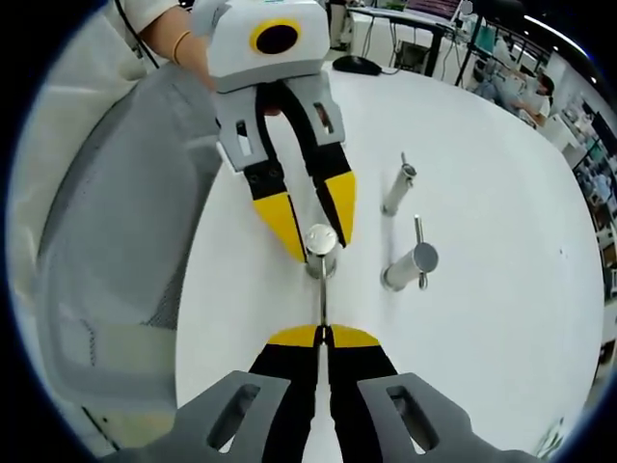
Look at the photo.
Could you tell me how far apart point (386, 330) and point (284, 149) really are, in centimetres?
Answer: 22.7 cm
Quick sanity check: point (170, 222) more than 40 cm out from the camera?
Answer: no
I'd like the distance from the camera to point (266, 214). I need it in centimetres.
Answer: 11.5 cm
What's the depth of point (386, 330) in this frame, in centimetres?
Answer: 15.3 cm
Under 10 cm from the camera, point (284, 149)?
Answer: no
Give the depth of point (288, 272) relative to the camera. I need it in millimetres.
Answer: 175 mm
